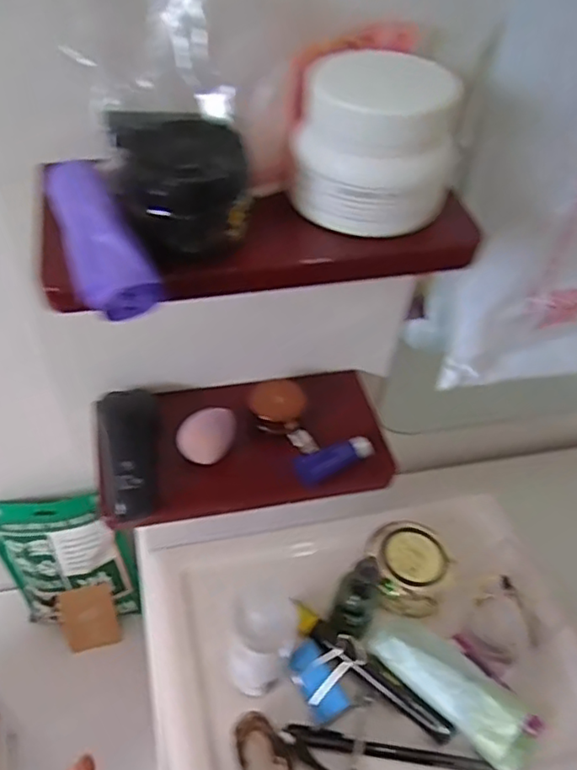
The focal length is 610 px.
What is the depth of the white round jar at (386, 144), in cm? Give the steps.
Edges: (376, 50), (376, 239)
True size ≈ 10.7 cm
Apparent size = 239 - 50 = 189 px
Distance = focal length * true size / apparent size = 610 * 10.7 / 189 = 34.5 cm
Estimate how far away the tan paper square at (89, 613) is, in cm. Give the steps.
Edges: (81, 587), (96, 648)
True size ≈ 7.9 cm
Apparent size = sqrt((96 - 81)^2 + (648 - 587)^2) = 63 px
Distance = focal length * true size / apparent size = 610 * 7.9 / 63 = 76.5 cm
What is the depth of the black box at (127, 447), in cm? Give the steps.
Edges: (126, 390), (135, 521)
True size ≈ 11.1 cm
Apparent size = sqrt((135 - 126)^2 + (521 - 390)^2) = 131 px
Distance = focal length * true size / apparent size = 610 * 11.1 / 131 = 51.7 cm
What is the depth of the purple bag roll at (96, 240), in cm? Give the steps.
Edges: (47, 166), (135, 317)
True size ≈ 9.5 cm
Apparent size = sqrt((135 - 47)^2 + (317 - 166)^2) = 175 px
Distance = focal length * true size / apparent size = 610 * 9.5 / 175 = 33.1 cm
